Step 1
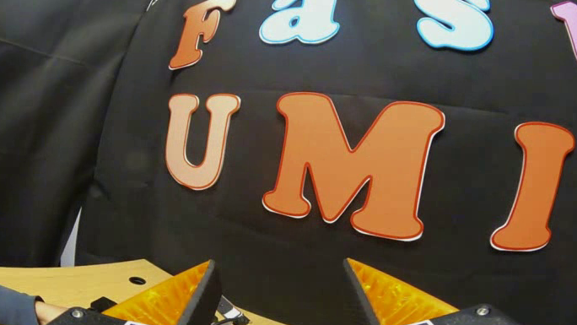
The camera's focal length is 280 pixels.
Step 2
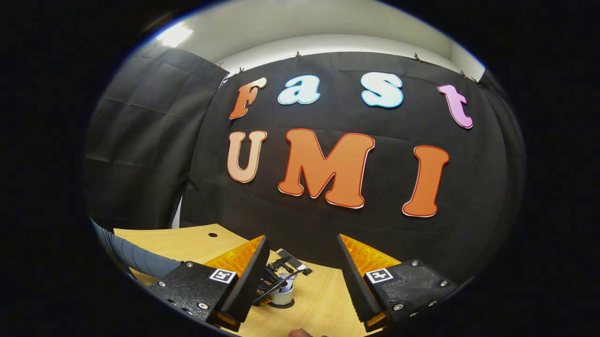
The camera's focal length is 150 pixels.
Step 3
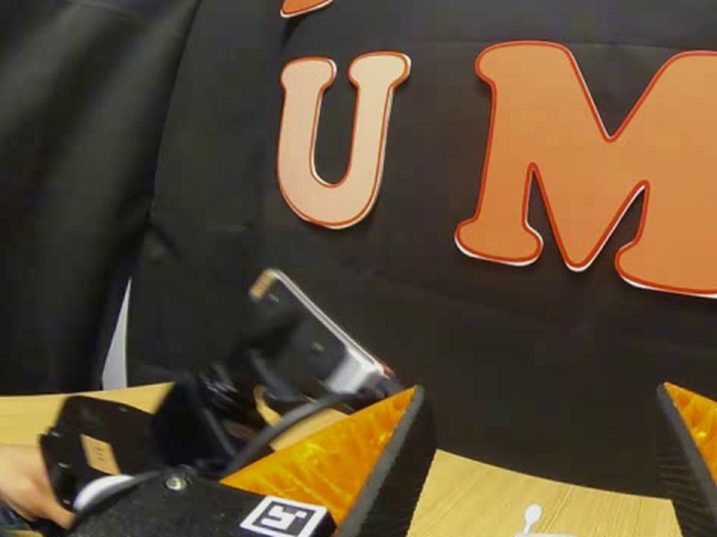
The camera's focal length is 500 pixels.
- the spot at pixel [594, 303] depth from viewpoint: 47.3 cm
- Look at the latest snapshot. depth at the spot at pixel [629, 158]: 40.7 cm
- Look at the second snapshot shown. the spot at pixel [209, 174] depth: 78.7 cm
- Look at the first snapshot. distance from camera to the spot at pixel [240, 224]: 60.6 cm
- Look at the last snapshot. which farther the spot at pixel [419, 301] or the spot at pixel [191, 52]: the spot at pixel [191, 52]
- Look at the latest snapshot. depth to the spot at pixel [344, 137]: 68.5 cm
